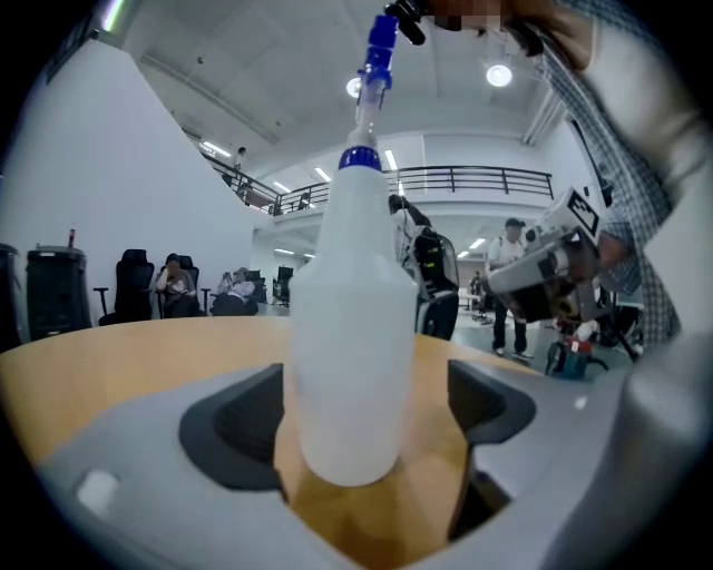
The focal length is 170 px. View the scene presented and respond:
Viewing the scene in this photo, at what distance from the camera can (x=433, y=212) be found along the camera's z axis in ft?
9.67

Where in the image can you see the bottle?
(343, 334)

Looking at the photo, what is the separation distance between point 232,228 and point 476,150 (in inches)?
196.50

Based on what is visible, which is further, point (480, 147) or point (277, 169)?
point (277, 169)

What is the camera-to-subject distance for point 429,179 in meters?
3.09

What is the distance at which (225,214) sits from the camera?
194.6 cm

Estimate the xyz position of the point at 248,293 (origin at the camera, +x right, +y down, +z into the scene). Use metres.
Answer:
(-1.454, 0.131, 1.976)

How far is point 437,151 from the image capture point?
3.02 m

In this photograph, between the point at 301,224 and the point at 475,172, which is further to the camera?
the point at 301,224

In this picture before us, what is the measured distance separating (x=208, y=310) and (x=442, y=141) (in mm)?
5343

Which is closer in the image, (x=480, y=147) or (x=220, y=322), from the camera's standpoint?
(x=220, y=322)

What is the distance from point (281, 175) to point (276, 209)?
2.24 metres

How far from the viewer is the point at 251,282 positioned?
2.11 metres

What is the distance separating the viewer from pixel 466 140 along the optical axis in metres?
2.69

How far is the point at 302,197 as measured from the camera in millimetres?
4171

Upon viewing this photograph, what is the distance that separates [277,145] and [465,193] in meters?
5.33

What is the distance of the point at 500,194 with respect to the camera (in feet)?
7.73

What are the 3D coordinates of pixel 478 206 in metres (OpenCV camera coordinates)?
(2.243, -1.457, 2.618)
